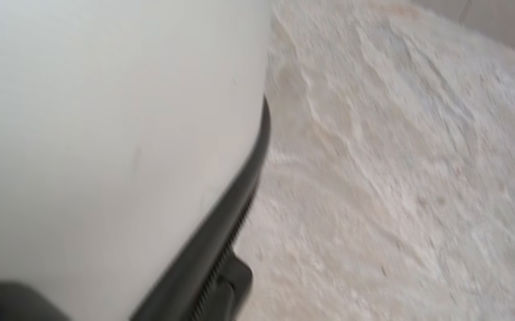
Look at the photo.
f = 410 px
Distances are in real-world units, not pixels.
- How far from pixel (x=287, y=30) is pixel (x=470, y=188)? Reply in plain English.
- Straight line: 0.22 m.
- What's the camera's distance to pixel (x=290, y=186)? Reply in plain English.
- 0.29 m.
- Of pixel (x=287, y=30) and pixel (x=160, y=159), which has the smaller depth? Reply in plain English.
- Pixel (x=160, y=159), by the look of it.
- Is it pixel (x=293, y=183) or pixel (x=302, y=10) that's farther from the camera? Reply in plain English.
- Pixel (x=302, y=10) is deeper.
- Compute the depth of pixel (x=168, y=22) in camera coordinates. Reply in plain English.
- It's 0.07 m away.
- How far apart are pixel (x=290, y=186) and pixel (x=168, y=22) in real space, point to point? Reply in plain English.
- Around 0.23 m.
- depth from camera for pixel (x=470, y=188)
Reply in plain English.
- It's 0.31 m away.
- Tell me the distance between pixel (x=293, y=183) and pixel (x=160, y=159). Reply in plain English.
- Roughly 0.22 m.
